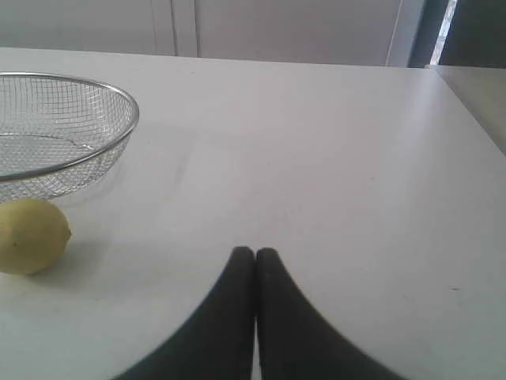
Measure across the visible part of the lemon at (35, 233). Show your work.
Real size ≈ 5.6 cm
Edges: (35, 199), (35, 272)
Size in pixels = 272 − 199 = 73 px
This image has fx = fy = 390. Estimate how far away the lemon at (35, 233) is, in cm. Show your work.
Depth = focal length × real size / size in pixels = 390 × 5.6 / 73 = 29.9 cm
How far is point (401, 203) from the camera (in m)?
0.399
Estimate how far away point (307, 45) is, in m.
1.080
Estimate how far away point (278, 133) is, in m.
0.507
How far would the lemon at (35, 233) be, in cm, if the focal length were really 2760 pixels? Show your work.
Depth = focal length × real size / size in pixels = 2760 × 5.6 / 73 = 211.7 cm
